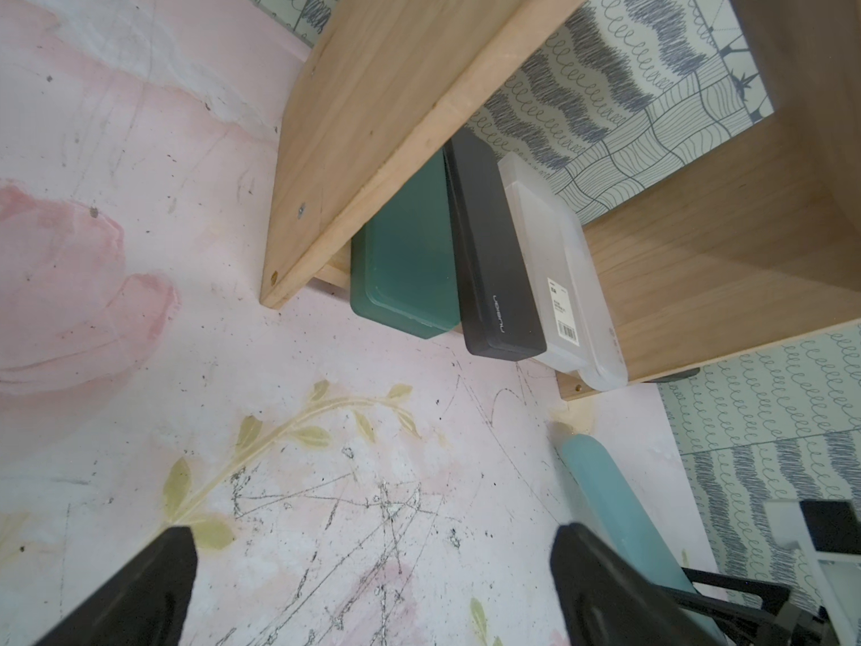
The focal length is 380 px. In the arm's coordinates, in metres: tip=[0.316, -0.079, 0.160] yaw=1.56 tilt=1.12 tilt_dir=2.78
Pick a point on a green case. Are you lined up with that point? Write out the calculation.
Green case: at (401, 246)
Going straight down, the gripper lands at: (214, 562)
Offset right in the image ≈ 0.052 m
Offset up in the image ≈ 0.154 m
Image right, in the arm's axes = (cos(yaw), sin(yaw)) = (cos(1.56), sin(1.56)) = (0.011, 1.000)
Image up, in the arm's axes = (-sin(yaw), cos(yaw)) = (-1.000, 0.011)
Move = offset right × image right + offset up × image up = 0.052 × (0.011, 1.000) + 0.154 × (-1.000, 0.011) = (-0.153, 0.054) m
Target = tip + move = (0.316, -0.079) + (-0.153, 0.054) = (0.163, -0.025) m
Distance to move = √((-0.153)² + 0.054²) = 0.162 m
Lined up (within 0.02 m)? 0.162 ≥ 0.02, so no
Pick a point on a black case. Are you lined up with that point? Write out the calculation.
Black case: at (500, 319)
Going straight down, the gripper lands at: (214, 562)
Offset right in the image ≈ 0.143 m
Offset up in the image ≈ 0.139 m
Image right, in the arm's axes = (cos(yaw), sin(yaw)) = (cos(1.56), sin(1.56)) = (0.011, 1.000)
Image up, in the arm's axes = (-sin(yaw), cos(yaw)) = (-1.000, 0.011)
Move = offset right × image right + offset up × image up = 0.143 × (0.011, 1.000) + 0.139 × (-1.000, 0.011) = (-0.137, 0.145) m
Target = tip + move = (0.316, -0.079) + (-0.137, 0.145) = (0.179, 0.066) m
Distance to move = √((-0.137)² + 0.145²) = 0.199 m
Lined up (within 0.02 m)? 0.199 ≥ 0.02, so no
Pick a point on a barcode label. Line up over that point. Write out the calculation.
Barcode label: at (560, 296)
Going straight down, the gripper lands at: (214, 562)
Offset right in the image ≈ 0.239 m
Offset up in the image ≈ 0.197 m
Image right, in the arm's axes = (cos(yaw), sin(yaw)) = (cos(1.56), sin(1.56)) = (0.011, 1.000)
Image up, in the arm's axes = (-sin(yaw), cos(yaw)) = (-1.000, 0.011)
Move = offset right × image right + offset up × image up = 0.239 × (0.011, 1.000) + 0.197 × (-1.000, 0.011) = (-0.194, 0.241) m
Target = tip + move = (0.316, -0.079) + (-0.194, 0.241) = (0.122, 0.162) m
Distance to move = √((-0.194)² + 0.241²) = 0.309 m
Lined up before moving (within 0.02 m)? 0.309 ≥ 0.02, so no
